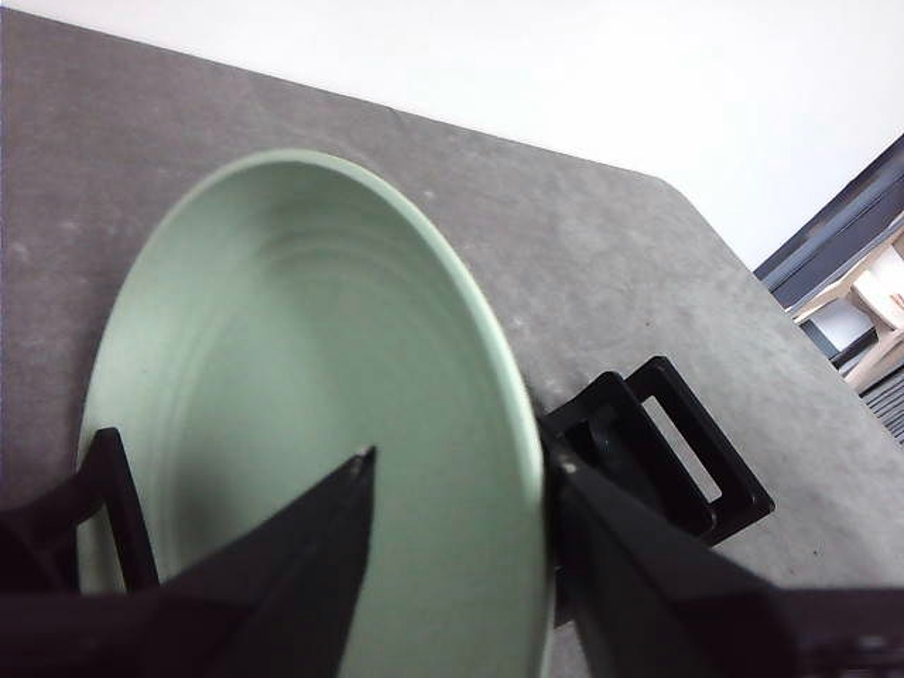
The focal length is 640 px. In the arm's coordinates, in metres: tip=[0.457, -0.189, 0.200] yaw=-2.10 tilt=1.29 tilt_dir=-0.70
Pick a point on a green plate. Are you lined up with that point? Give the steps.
Green plate: pixel (300, 324)
Spot straight below the gripper: (376, 570)
Offset right in the picture ≈ -0.035 m
Offset up in the picture ≈ 0.072 m
Picture right, in the arm's axes = (cos(yaw), sin(yaw)) = (cos(-2.10), sin(-2.10)) = (-0.505, -0.863)
Picture up, in the arm's axes = (-sin(yaw), cos(yaw)) = (0.863, -0.505)
Move = offset right · picture right + offset up · picture up = -0.035 · (-0.505, -0.863) + 0.072 · (0.863, -0.505) = (0.080, -0.006) m
Goal = tip + move = (0.457, -0.189) + (0.080, -0.006) = (0.537, -0.195) m
Length of the move = √(0.080² + (-0.006)²) = 0.080 m
Lined up (within 0.02 m)? 0.080 ≥ 0.02, so no
